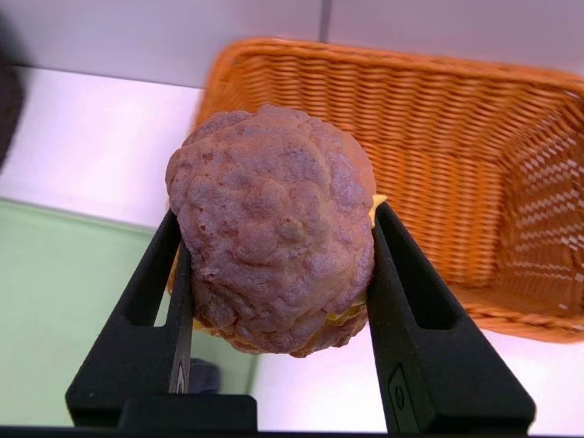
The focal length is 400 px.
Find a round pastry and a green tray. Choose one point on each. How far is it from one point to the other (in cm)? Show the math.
Round pastry: pixel (271, 178), depth ≈ 9.8 cm
Green tray: pixel (8, 277), depth ≈ 38.9 cm
Offset across the image ≈ 24.6 cm
Depth offset = 38.9 - 9.8 = 29.1 cm
Distance = √(offset across the image² + depth offset²) = √(24.6² + 29.1²) = 38.1 cm
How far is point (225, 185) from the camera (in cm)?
10.0
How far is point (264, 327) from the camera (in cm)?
10.5
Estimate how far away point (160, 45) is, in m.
0.377
